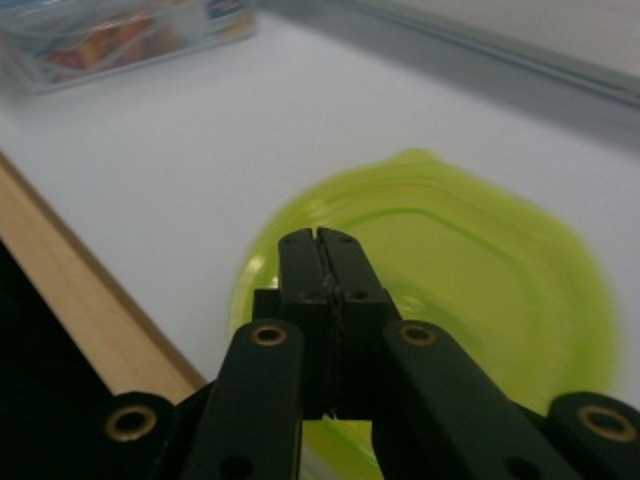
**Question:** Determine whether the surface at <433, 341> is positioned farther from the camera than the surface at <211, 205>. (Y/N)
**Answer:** N.

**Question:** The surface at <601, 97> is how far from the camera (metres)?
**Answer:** 0.270 m.

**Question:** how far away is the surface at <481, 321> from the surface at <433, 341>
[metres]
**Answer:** 0.129 m.

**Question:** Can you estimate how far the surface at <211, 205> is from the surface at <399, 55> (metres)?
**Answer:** 0.172 m.

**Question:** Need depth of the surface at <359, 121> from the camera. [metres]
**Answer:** 0.270 m.

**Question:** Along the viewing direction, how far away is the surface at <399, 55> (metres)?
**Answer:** 0.306 m.

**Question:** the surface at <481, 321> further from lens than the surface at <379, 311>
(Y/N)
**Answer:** Y.

